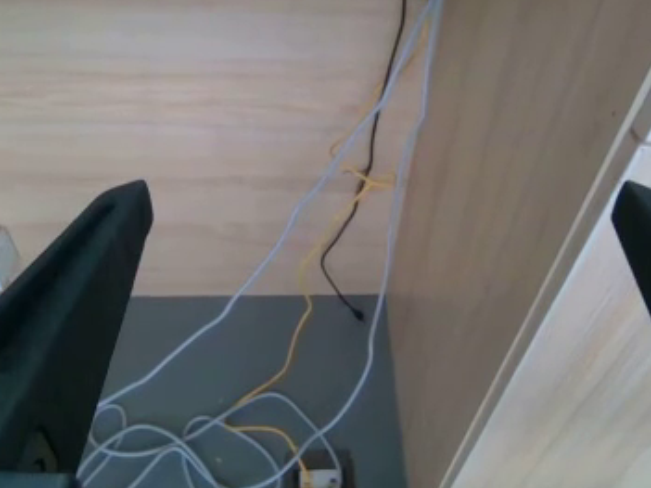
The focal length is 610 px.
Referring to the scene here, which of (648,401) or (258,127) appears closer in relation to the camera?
(648,401)

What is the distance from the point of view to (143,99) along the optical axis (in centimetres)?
91.8

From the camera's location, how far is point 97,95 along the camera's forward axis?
2.991 feet

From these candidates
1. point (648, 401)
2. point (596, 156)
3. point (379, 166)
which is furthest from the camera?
point (379, 166)

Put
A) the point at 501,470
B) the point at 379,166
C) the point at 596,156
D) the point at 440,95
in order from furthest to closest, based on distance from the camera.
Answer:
the point at 379,166, the point at 440,95, the point at 501,470, the point at 596,156

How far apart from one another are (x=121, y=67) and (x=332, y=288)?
0.579 meters

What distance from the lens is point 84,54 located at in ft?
2.829

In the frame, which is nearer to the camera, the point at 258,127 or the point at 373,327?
the point at 258,127

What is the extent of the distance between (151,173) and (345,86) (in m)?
0.354

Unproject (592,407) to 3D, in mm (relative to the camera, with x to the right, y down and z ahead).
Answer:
(263, 161, 614)

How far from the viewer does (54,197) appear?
1.057 metres

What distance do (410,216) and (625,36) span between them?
0.641 m

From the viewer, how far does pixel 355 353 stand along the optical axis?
117.5 centimetres

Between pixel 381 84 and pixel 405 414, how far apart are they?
1.770 feet

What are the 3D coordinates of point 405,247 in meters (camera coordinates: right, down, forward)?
(0.135, 0.008, 1.054)

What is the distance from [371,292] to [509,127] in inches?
28.05

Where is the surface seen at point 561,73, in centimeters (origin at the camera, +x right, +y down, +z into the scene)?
(17.8, -12.8, 46.5)

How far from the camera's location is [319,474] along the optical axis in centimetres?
104.5

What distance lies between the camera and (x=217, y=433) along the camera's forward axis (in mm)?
1082

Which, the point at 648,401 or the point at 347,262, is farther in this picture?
the point at 347,262

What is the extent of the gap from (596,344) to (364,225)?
0.618 m

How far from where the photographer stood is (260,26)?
83.5 centimetres

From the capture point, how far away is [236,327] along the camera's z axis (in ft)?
3.934
